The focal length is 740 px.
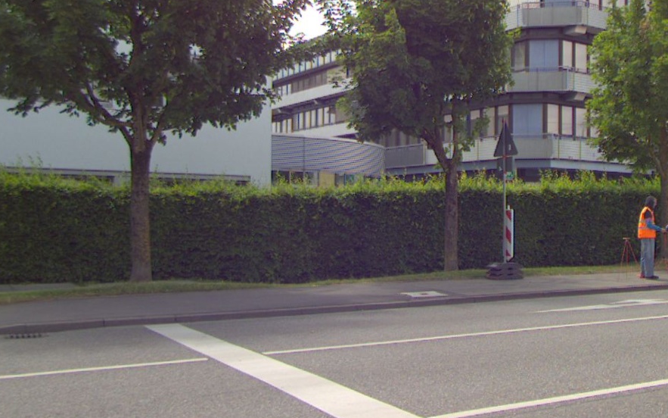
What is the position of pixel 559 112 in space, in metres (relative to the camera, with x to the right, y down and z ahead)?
(12.87, -5.29, 41.92)

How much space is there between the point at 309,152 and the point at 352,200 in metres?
10.3

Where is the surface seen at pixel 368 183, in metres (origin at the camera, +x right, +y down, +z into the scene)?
(0.89, -0.63, 19.42)

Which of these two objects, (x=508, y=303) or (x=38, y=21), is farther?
(x=38, y=21)

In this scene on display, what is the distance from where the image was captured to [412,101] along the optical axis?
17472 mm

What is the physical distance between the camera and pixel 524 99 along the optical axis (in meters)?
40.8

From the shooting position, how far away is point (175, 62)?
13.7m

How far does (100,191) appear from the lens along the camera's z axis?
17352mm

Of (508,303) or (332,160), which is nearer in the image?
(508,303)

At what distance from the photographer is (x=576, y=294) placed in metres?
12.2

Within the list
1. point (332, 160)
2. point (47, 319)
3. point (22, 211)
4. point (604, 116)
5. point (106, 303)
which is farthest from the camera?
point (332, 160)

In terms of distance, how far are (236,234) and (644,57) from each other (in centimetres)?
1244

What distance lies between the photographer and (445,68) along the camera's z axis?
16866 millimetres

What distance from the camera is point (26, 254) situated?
1647 cm

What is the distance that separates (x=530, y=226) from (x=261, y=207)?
24.5 ft

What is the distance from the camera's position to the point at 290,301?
38.1 feet

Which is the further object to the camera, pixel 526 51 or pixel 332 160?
pixel 526 51

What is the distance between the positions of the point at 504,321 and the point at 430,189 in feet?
36.1

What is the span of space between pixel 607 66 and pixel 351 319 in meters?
15.4

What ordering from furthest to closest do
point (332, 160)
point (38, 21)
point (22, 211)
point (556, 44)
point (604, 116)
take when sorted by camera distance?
point (556, 44) > point (332, 160) > point (604, 116) > point (22, 211) > point (38, 21)

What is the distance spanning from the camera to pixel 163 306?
10924mm

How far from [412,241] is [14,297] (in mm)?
10874

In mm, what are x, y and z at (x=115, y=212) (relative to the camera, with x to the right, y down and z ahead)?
(-5038, 73, 17502)
